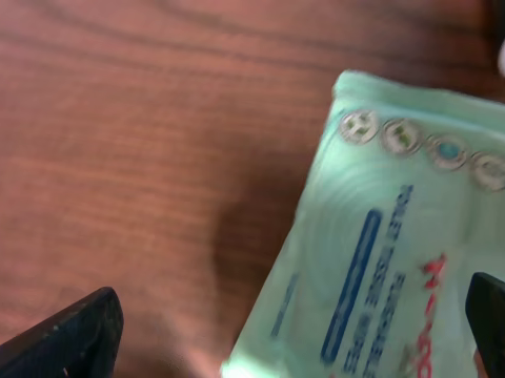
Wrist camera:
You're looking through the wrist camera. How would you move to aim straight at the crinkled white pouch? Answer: 0.060 meters to the right, 0.025 meters up
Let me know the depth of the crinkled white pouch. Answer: 0.137 meters
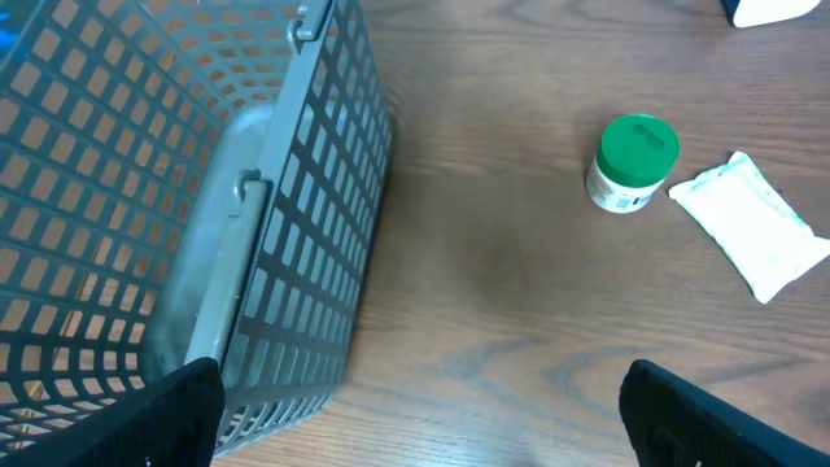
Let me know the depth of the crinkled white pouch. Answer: 0.391 meters
